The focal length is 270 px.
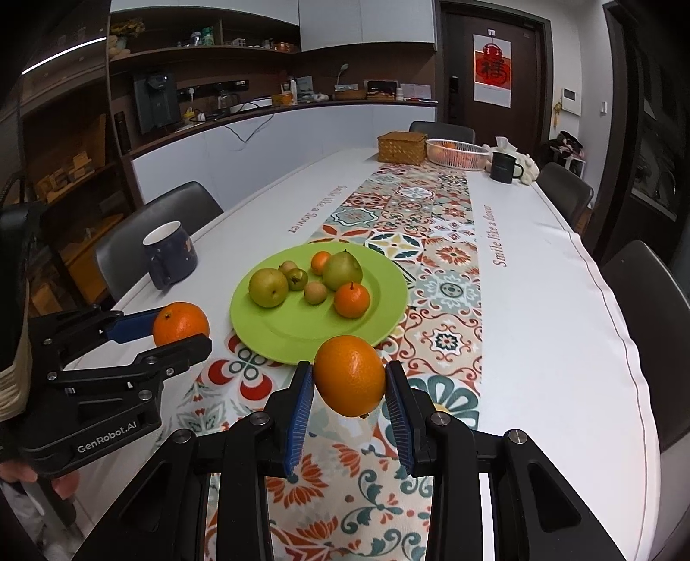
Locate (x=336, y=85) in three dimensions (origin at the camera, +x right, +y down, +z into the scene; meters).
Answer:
(-0.110, -1.800, 1.731)

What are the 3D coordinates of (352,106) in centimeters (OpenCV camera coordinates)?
(2.6, -144.5, 164.6)

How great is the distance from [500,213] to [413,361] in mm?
478

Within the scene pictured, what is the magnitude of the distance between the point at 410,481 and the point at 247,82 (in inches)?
87.80

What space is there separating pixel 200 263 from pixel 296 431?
456 millimetres

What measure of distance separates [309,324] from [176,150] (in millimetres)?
1049

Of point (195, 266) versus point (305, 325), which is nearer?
point (305, 325)

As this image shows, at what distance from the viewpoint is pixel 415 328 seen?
0.974 feet

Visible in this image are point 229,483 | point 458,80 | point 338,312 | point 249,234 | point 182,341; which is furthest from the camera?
point 458,80

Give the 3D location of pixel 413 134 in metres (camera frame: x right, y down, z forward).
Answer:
(0.260, -0.658, 0.910)

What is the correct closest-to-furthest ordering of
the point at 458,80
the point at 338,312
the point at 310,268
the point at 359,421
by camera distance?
the point at 359,421, the point at 338,312, the point at 310,268, the point at 458,80

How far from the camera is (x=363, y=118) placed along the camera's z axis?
1696mm

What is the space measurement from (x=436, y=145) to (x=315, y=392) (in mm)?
946

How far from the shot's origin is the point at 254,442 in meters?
0.06

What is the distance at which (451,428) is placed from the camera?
0.07 m

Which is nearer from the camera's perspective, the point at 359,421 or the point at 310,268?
the point at 359,421

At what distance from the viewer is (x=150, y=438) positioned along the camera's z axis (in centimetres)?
19.3

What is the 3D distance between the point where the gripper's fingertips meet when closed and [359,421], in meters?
0.12

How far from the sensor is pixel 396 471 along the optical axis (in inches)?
7.13

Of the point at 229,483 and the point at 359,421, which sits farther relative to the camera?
the point at 359,421

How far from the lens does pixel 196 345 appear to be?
0.465 ft

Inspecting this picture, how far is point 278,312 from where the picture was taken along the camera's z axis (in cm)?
31.9

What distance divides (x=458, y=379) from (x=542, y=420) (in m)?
0.10

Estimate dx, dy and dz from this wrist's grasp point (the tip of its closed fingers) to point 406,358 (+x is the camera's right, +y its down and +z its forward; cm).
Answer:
(5.9, 2.7, 13.7)

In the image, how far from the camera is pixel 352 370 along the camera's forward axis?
10.6 centimetres

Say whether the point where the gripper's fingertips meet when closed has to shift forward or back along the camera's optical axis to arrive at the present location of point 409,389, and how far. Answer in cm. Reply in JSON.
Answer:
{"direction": "back", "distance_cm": 3.9}

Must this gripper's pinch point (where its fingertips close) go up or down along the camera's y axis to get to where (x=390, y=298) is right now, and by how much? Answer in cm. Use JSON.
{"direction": "up", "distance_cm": 3.5}
